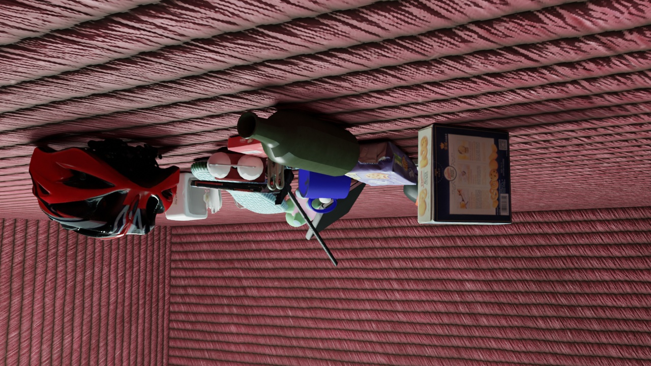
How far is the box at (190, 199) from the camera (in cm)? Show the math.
Edge pixels: (168, 208), (220, 208)
Actual span ~ 11.9 cm
Span in pixels = 220 - 168 = 52 px
Focal length ~ 470 px
Depth = focal length * actual span / span in pixels = 470 * 11.9 / 52 = 107.6 cm
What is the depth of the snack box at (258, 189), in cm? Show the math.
Edge pixels: (232, 183), (282, 200)
Actual span ~ 13.7 cm
Span in pixels = sqrt((282 - 232)**2 + (200 - 183)**2) = 53 px
Depth = focal length * actual span / span in pixels = 470 * 13.7 / 53 = 121.5 cm
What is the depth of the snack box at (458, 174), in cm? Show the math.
Edge pixels: (463, 126), (463, 224)
Actual span ~ 14.8 cm
Span in pixels = 224 - 126 = 98 px
Depth = focal length * actual span / span in pixels = 470 * 14.8 / 98 = 71.0 cm
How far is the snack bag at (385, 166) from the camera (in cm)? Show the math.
Edge pixels: (345, 174), (417, 172)
Actual span ~ 13.1 cm
Span in pixels = sqrt((417 - 345)**2 + (174 - 172)**2) = 72 px
Depth = focal length * actual span / span in pixels = 470 * 13.1 / 72 = 85.5 cm
